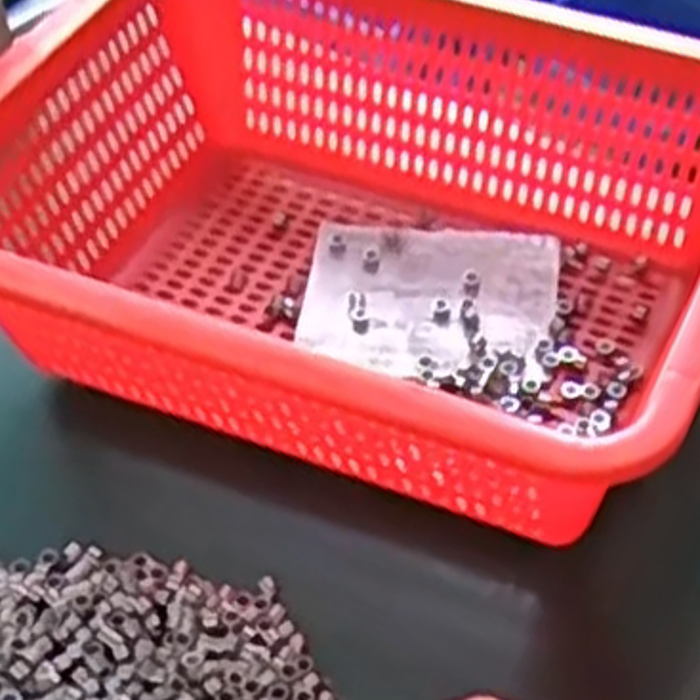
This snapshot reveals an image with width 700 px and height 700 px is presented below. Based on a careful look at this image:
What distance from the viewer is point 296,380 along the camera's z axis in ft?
1.321

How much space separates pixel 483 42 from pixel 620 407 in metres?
0.173

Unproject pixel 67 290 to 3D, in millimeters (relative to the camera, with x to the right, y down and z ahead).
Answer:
(-93, -19, 441)

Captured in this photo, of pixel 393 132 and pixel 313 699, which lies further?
pixel 393 132

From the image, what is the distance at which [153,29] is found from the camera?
1.946 ft

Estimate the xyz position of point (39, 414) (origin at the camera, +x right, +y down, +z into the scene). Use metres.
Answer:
(-0.125, 0.027, 0.531)

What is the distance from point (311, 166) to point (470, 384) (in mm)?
163

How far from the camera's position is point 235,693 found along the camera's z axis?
427 millimetres

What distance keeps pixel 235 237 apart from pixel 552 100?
6.16 inches

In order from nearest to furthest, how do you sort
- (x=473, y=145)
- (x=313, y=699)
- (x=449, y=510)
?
(x=313, y=699)
(x=449, y=510)
(x=473, y=145)

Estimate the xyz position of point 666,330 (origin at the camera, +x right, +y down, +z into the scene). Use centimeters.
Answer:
(13.5, -0.9, 53.5)

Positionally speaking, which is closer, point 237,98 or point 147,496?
point 147,496

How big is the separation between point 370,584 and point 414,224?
19.9 centimetres

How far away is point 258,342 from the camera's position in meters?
0.415

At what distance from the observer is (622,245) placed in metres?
0.568

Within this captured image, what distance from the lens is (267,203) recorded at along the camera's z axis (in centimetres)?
61.4

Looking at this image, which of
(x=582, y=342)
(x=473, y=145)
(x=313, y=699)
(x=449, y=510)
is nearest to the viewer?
(x=313, y=699)

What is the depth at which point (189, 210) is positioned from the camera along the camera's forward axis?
24.32 inches

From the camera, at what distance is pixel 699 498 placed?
1.536ft

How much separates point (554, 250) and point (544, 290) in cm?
2.7

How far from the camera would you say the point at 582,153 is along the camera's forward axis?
22.26 inches

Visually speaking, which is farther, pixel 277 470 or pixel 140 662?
pixel 277 470

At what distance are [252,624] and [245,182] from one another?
0.252 metres
